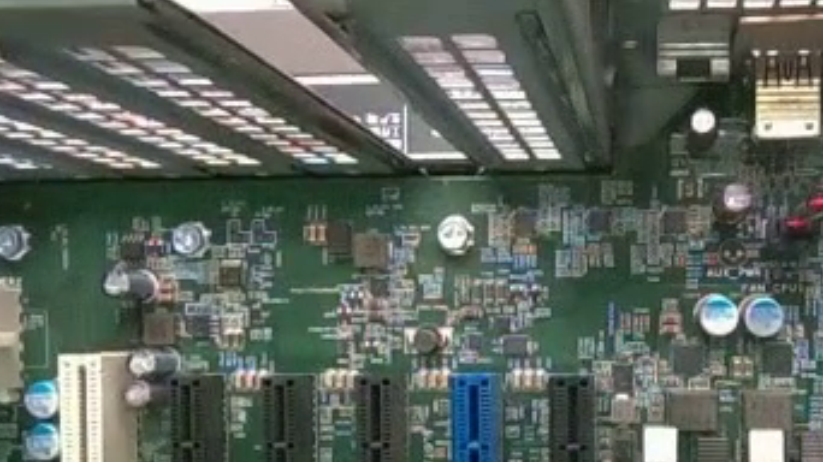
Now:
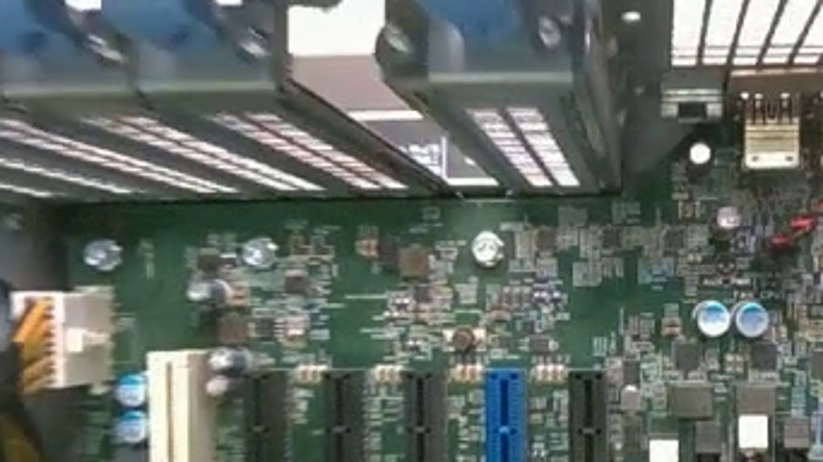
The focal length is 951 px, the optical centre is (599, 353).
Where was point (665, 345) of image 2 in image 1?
[662, 346]
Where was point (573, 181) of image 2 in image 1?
[554, 153]
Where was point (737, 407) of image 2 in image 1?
[746, 419]
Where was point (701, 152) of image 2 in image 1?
[705, 120]
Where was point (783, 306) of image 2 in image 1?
[799, 301]
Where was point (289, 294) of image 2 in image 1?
[226, 288]
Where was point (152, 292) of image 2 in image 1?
[66, 285]
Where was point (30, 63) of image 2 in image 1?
out of view
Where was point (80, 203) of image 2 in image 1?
out of view
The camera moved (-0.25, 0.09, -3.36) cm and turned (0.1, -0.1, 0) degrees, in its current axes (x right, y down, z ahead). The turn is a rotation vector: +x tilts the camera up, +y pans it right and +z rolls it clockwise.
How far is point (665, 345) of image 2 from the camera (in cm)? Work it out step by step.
Same point in image 1: (662, 346)
Lens distortion: small
With the camera's turn undone = (662, 346) rotated by (-0.1, 0.1, 0) degrees = (664, 348)
Shift in y = 348 − 345 = 3 px, too small to triangulate
Estimated depth ≈ 23.6 cm
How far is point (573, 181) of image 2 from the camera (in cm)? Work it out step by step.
Same point in image 1: (554, 153)
Lens distortion: small
With the camera's turn undone = (554, 153) rotated by (-0.1, 0.1, 0) degrees = (556, 155)
Shift in y = 155 − 181 = -26 px
Pixels from centre = 155 − 353 = -198 px
Depth = (focal length × move down − pixels from centre × move ahead) ÷ shift = (951 × 0.09 − (-198) × (-3.36)) ÷ (-26) = (85.59 − 665.28) ÷ (-26) = -579.69 ÷ (-26) = 22.3 cm
